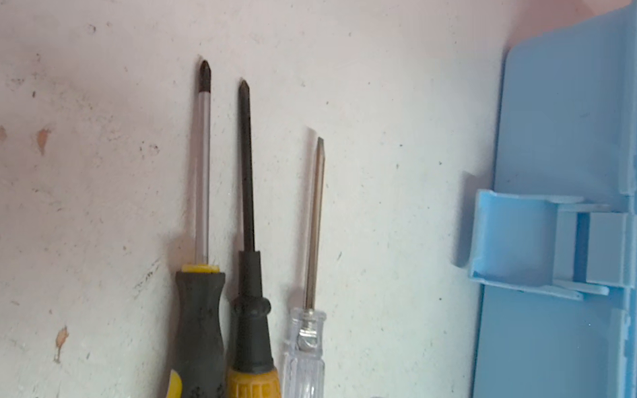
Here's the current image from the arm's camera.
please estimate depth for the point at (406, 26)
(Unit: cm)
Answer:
26
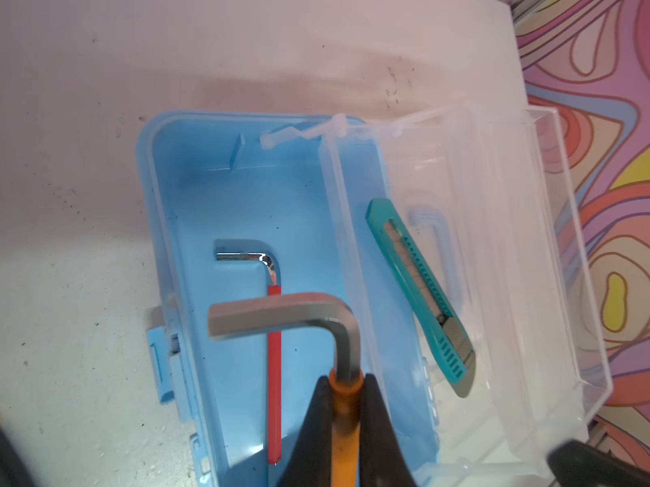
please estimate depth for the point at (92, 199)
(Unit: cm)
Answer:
19
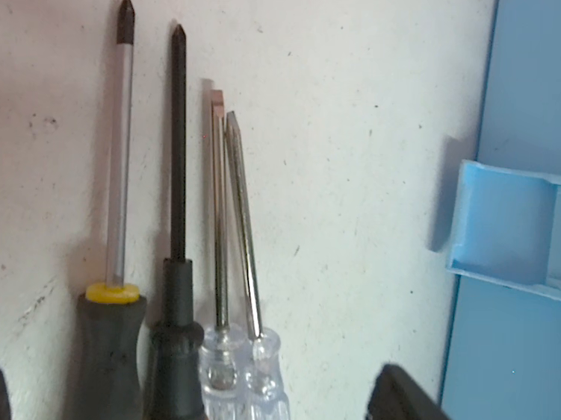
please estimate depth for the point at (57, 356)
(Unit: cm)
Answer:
14
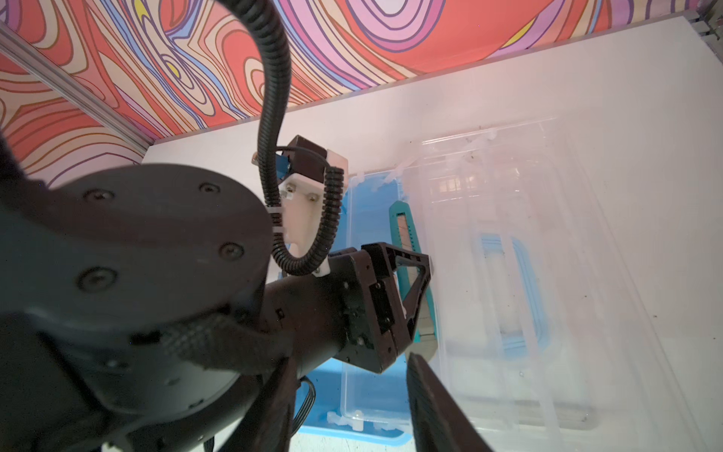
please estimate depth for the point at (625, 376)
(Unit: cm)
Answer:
24
